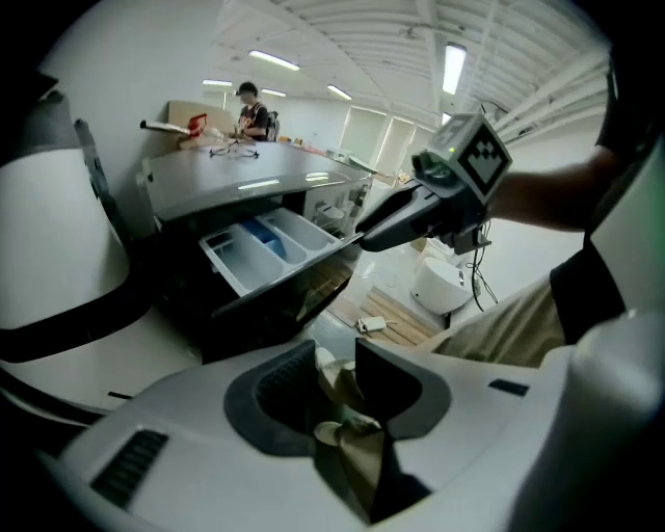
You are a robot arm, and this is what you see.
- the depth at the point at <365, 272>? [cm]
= 192
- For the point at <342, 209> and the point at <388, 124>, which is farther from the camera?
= point at <388, 124>
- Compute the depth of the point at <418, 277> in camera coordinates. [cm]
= 175
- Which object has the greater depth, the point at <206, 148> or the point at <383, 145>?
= point at <383, 145>
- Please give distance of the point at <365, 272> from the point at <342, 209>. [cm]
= 158
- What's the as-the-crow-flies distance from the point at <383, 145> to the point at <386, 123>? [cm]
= 88
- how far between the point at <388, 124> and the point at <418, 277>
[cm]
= 607
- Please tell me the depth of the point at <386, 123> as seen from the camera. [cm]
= 441
